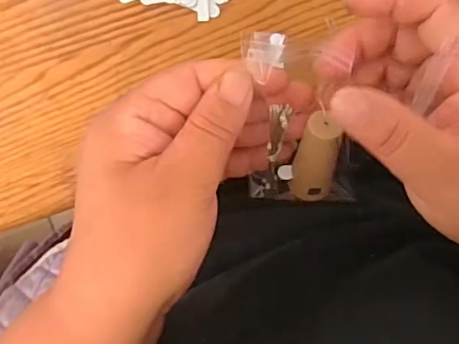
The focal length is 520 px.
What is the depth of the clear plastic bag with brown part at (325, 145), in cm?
24.0
